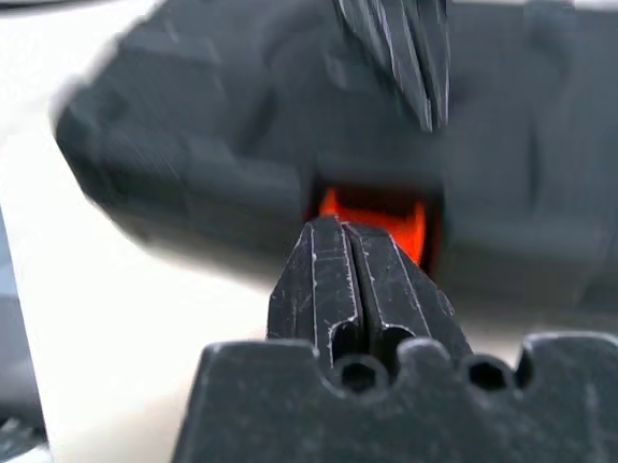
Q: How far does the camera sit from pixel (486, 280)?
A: 118 mm
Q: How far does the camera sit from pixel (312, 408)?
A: 46 mm
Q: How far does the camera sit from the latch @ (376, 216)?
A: 119 mm
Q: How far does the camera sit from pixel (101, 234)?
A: 191 mm
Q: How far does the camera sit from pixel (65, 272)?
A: 181 mm
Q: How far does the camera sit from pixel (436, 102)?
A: 127 mm
